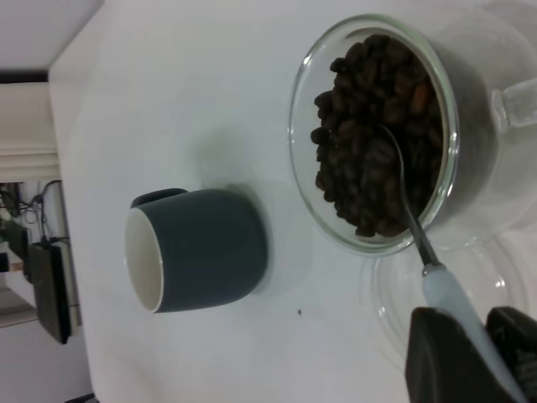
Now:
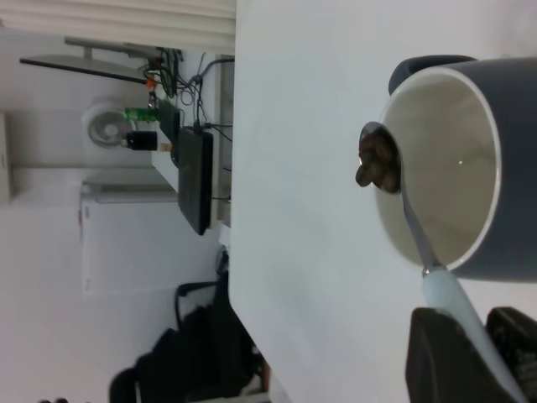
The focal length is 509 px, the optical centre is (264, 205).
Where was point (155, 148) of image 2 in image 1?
[7, 269]
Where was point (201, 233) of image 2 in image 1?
[64, 342]
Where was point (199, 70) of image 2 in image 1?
[38, 191]
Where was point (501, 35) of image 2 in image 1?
[197, 170]
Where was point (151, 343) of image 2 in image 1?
out of view
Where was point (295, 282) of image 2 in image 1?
[135, 354]
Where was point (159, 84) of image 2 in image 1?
[2, 208]
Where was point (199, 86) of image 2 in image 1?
[40, 204]
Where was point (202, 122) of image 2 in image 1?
[48, 237]
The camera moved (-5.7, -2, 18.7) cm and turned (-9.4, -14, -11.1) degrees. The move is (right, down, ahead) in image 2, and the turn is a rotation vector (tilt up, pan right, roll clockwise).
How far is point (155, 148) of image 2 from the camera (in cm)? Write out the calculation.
Same point in image 1: (7, 269)
Lens distortion: small
Without the rotation = (7, 269) rotated by (9.4, 14, 11.1) degrees = (149, 148)
Parallax in x = 149 - 155 = -6 px, too small to triangulate
Estimated depth ≈ 208.6 cm
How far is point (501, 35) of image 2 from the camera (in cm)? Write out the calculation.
Same point in image 1: (197, 170)
Lens distortion: small
Without the rotation = (197, 170) rotated by (9.4, 14, 11.1) degrees = (338, 84)
Parallax in x = 338 - 501 = -163 px
Pixels from centre = 338 - 264 = 74 px
Depth = (focal length × move right - pixels from centre × move ahead) / parallax = (509 × (-5.7) - 74 × 18.7) / (-163) = (-2901.3 - 1383.8) / (-163) = -4285.1 / (-163) = 26.3 cm
